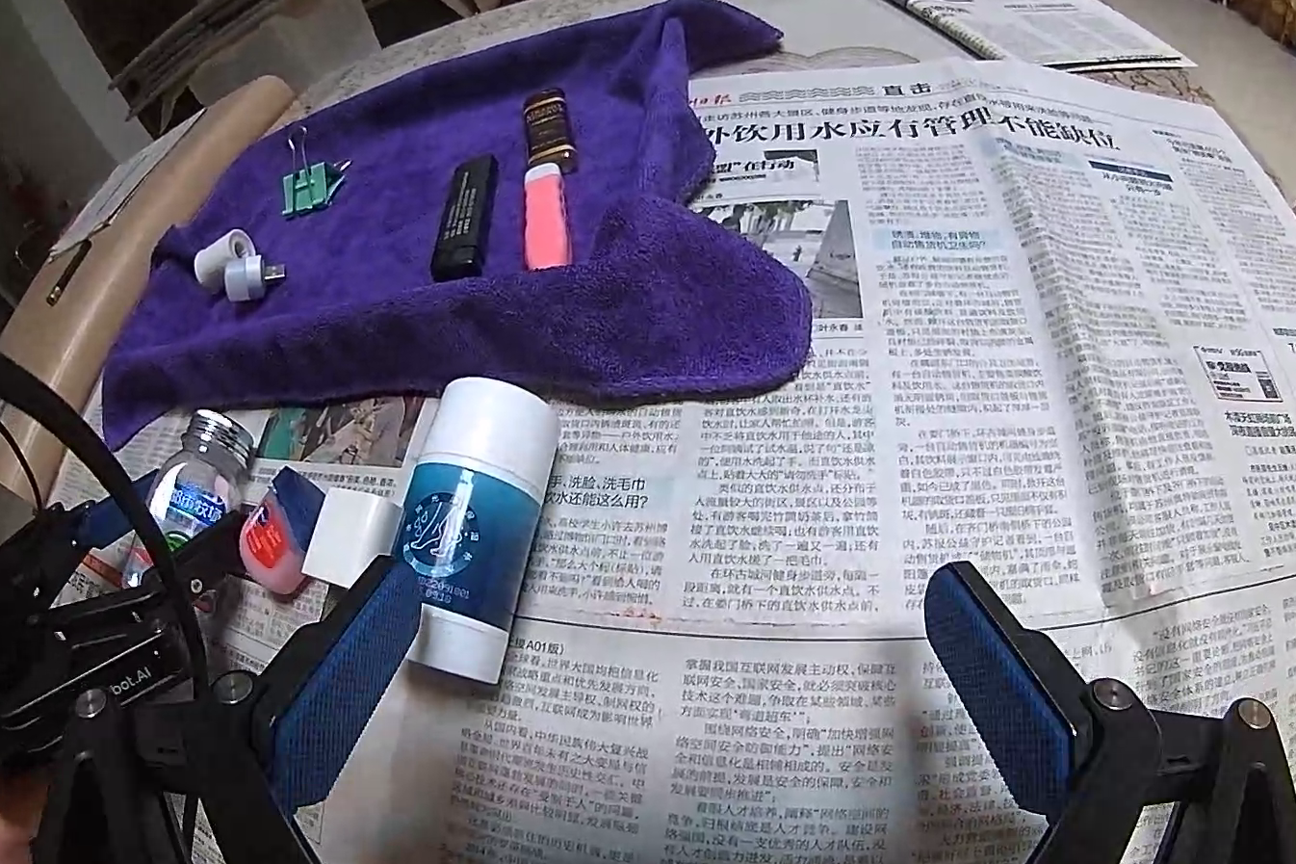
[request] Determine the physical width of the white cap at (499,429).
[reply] 33 millimeters.
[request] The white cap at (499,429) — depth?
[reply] 146 millimeters.
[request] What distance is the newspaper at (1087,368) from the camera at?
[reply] 150 millimeters.
